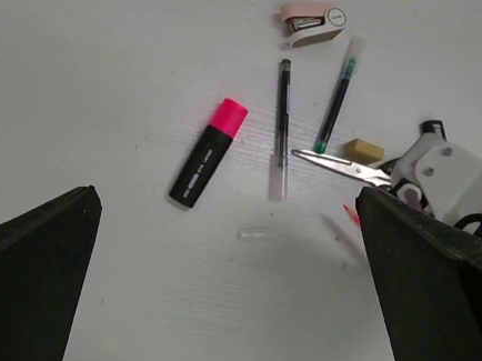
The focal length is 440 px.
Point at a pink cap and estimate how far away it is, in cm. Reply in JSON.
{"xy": [231, 113], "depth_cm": 39.8}
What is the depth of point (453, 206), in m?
0.255
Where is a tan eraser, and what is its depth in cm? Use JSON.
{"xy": [359, 150], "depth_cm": 42.4}
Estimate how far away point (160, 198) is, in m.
0.379
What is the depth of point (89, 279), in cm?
34.9
